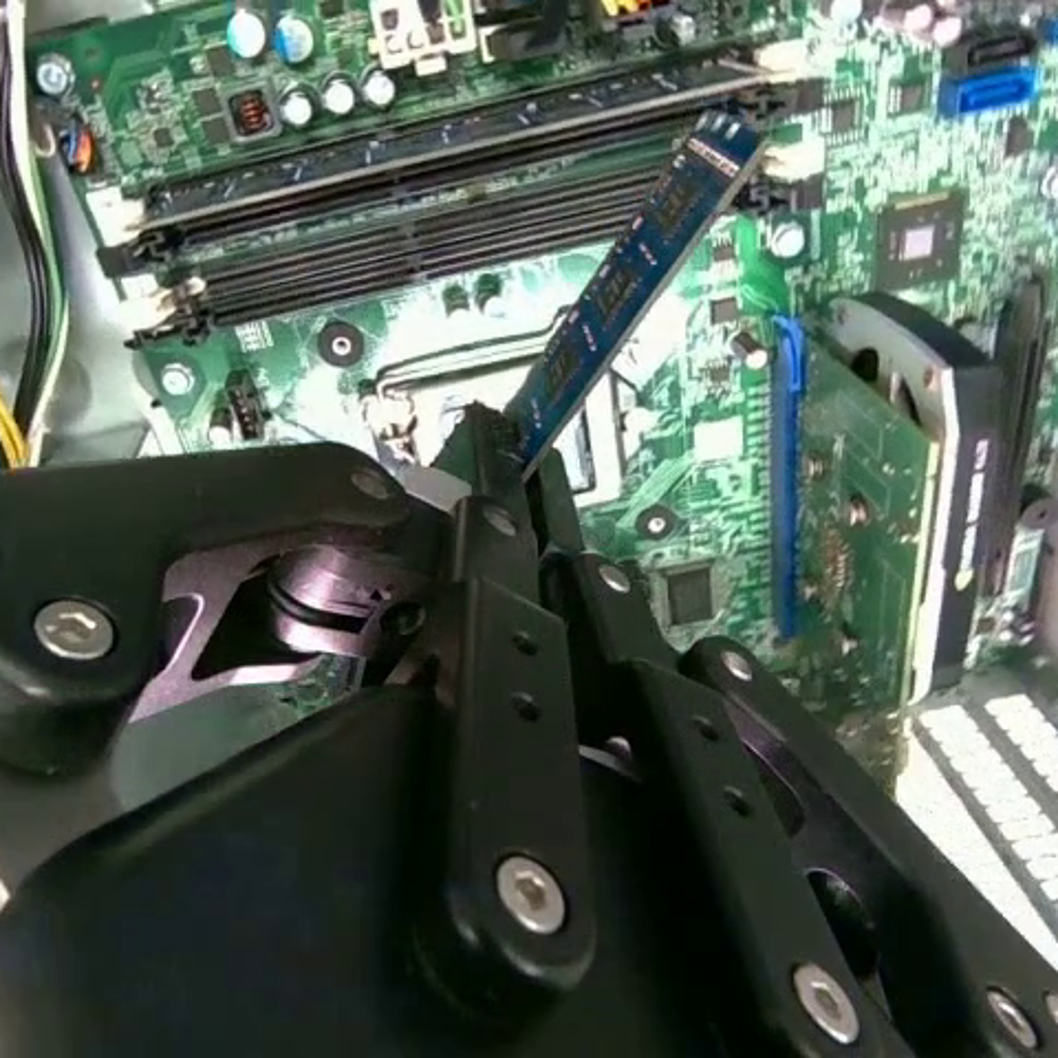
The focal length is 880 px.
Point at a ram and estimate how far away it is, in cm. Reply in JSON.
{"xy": [633, 270], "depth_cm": 14.6}
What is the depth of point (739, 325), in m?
0.227
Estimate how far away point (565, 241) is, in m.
0.210
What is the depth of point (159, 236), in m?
0.192
